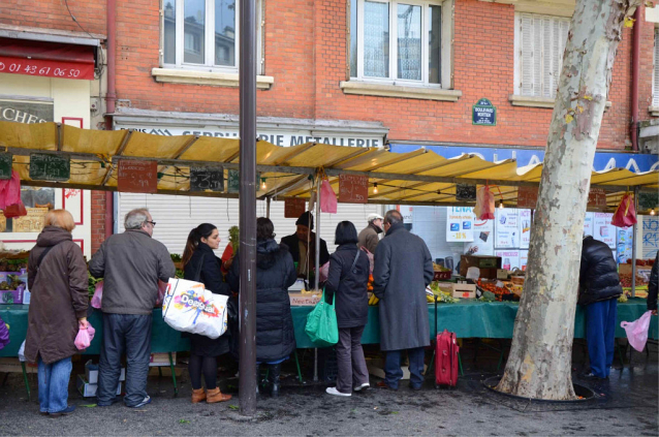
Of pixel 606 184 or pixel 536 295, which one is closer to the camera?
pixel 536 295

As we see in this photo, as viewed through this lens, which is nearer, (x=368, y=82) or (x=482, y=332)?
(x=482, y=332)

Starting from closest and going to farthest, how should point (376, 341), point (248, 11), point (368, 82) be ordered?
1. point (248, 11)
2. point (376, 341)
3. point (368, 82)

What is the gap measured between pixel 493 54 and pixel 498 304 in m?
7.06

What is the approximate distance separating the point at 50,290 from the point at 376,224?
182 inches

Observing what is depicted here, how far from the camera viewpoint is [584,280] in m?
7.79

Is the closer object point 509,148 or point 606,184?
point 606,184

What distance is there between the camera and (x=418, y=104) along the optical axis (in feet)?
41.4

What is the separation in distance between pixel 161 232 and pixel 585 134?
7.73m

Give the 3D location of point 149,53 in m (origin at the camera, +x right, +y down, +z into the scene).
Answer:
(-3.15, -2.89, 11.16)

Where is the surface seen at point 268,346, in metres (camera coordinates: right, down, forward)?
(-0.60, 1.25, 6.21)

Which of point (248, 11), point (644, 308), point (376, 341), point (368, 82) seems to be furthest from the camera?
point (368, 82)

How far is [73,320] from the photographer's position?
5.66 m

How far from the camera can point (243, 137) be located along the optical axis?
5664 mm

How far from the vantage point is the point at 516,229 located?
45.9 feet

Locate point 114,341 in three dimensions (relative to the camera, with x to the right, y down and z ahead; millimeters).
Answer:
(-1994, 1138, 5906)

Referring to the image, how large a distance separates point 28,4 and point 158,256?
6.80 meters

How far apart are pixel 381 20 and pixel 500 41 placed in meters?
2.53

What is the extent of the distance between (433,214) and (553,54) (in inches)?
169

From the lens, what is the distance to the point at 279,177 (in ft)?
29.2

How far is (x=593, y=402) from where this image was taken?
6.59 metres

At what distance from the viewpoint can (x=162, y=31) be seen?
37.2ft

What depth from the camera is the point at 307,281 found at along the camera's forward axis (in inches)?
328
